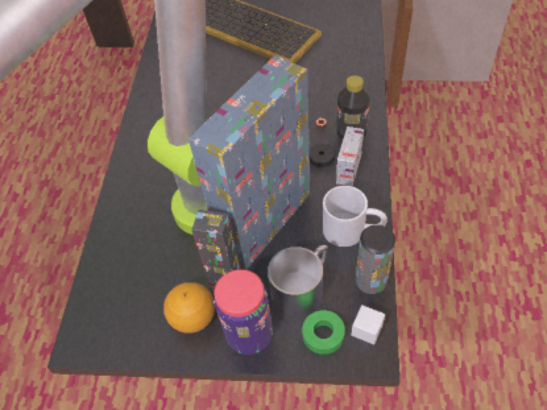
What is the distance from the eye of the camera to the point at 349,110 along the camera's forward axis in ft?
3.55

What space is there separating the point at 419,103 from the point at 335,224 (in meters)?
1.69

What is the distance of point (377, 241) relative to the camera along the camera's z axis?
84.7 cm

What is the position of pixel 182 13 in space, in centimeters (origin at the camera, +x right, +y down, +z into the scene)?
(-11.3, -24.0, 74.5)

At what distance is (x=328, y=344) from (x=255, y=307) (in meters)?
0.16

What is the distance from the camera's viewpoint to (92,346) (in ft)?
3.03

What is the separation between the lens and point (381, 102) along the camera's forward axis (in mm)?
1212

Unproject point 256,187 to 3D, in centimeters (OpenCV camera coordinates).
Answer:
(-2.5, -2.6, 87.8)

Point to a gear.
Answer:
(322, 154)

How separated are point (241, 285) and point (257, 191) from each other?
15.9 centimetres

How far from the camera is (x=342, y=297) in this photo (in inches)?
37.17

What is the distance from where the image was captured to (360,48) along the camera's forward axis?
1320 millimetres

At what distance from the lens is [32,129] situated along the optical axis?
8.339 feet

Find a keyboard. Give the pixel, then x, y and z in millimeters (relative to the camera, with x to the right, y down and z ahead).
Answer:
(256, 28), at (-38, -407, 1358)

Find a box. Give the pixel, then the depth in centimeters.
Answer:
[257, 156], 83.6 centimeters

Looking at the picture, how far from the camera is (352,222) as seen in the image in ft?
3.10

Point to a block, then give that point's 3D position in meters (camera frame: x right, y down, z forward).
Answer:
(368, 324), at (0.147, 0.185, 0.869)

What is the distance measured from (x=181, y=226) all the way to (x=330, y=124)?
0.38 meters
